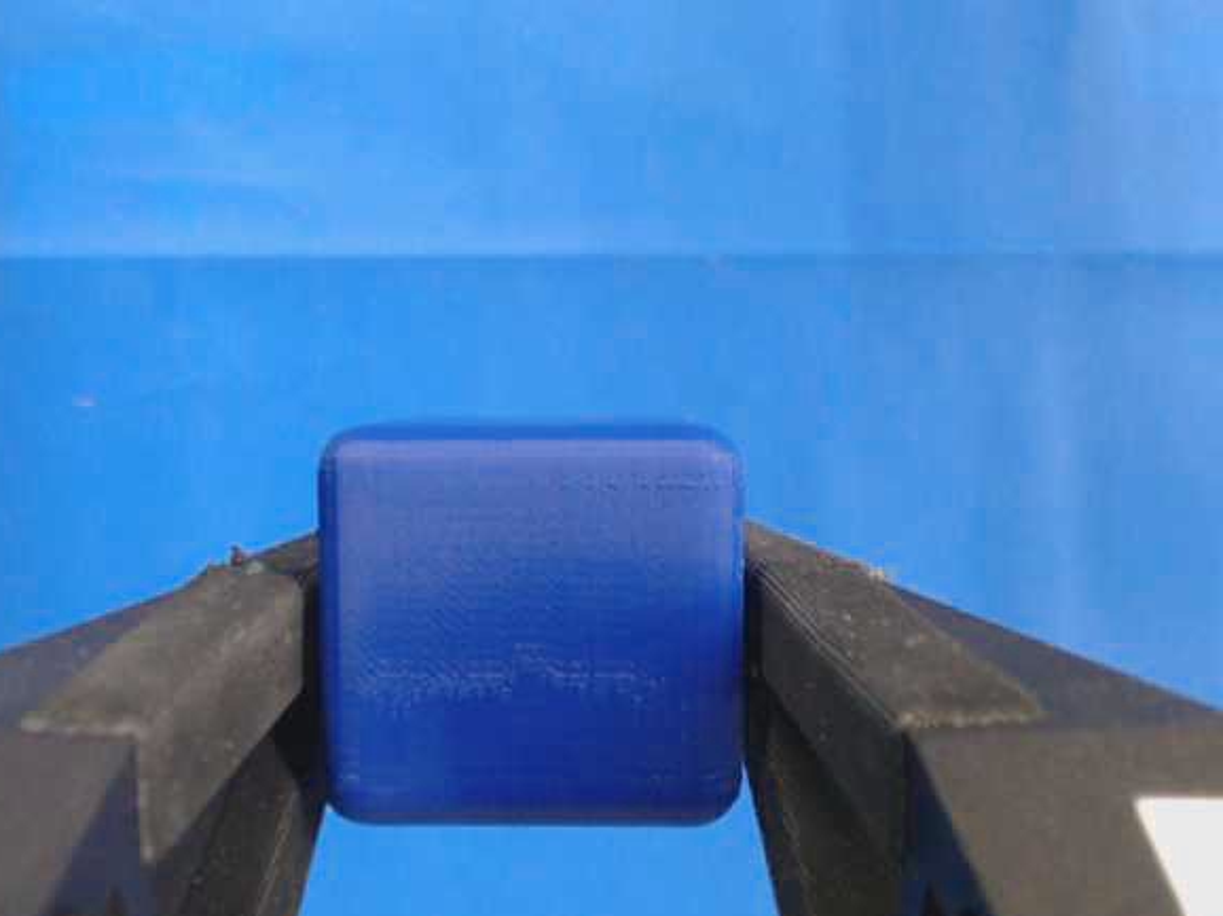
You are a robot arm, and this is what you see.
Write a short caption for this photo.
Gripper holding a blue block
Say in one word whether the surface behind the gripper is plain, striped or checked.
Plain
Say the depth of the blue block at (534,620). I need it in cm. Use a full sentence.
The camera depth at the blue block at (534,620) is 11.8 cm.
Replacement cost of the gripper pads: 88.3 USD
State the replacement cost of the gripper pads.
88.3 USD
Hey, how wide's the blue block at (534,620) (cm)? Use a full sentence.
The span of the blue block at (534,620) from edge to edge is 3.8 cm.
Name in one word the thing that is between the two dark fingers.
Block
